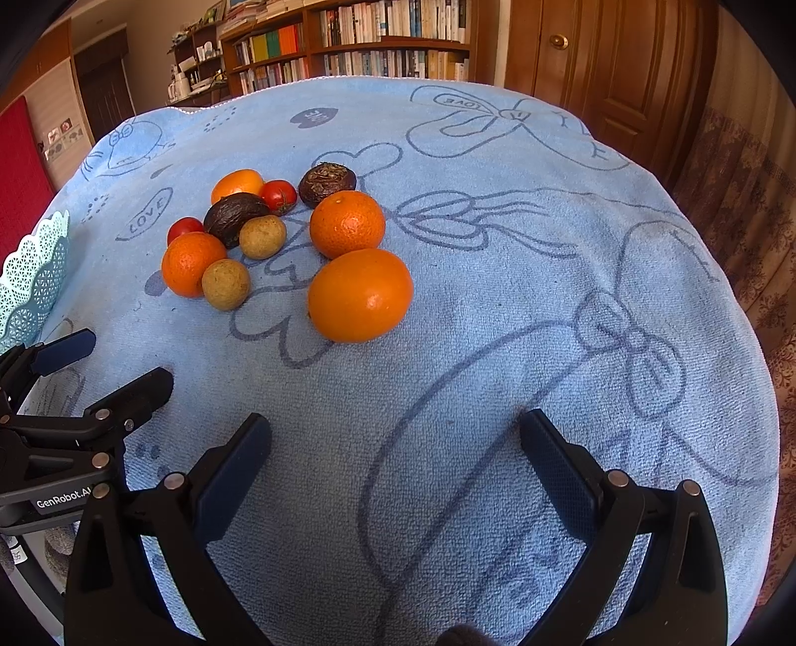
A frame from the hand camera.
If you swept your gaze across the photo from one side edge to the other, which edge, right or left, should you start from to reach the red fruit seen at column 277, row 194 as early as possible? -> left
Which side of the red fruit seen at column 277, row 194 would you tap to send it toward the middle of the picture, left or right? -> left
